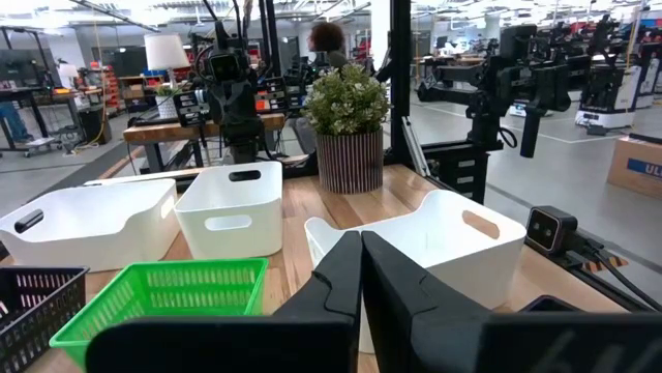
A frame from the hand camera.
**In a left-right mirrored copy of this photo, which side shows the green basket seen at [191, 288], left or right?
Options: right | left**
right

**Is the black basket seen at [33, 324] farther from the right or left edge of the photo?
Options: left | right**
right

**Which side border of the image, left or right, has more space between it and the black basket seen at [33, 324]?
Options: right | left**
right

